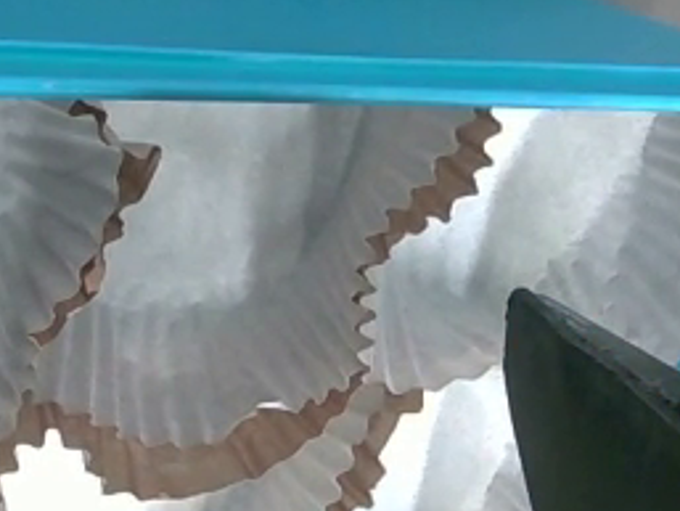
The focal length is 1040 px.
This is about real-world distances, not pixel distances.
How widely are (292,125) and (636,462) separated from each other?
8.5 cm

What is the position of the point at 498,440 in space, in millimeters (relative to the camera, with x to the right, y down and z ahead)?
(33, 39, 230)

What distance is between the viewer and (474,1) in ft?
0.525

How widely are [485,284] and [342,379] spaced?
0.154ft

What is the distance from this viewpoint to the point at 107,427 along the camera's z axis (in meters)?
0.157

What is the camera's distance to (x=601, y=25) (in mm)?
161

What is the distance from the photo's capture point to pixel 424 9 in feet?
0.489

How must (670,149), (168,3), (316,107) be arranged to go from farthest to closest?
(670,149) > (316,107) > (168,3)

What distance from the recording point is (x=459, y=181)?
0.519 feet

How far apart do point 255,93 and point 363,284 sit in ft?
0.199

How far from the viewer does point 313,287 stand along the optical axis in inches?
7.09

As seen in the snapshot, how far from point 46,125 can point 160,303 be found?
4.8 cm

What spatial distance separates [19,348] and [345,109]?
0.220 feet

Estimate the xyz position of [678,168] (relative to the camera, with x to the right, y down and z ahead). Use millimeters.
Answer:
(59, -16, 192)

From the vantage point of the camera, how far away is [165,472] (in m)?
0.162

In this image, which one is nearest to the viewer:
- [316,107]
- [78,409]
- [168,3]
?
[168,3]

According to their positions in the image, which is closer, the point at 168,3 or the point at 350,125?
the point at 168,3

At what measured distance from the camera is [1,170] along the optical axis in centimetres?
14.7

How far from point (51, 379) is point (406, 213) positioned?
0.192ft

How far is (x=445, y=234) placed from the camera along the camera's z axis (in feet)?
0.654

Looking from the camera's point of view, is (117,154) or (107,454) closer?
(117,154)

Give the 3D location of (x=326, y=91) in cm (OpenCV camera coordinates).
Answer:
(-0.2, -1.8, 11.1)

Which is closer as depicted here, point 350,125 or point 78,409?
point 78,409
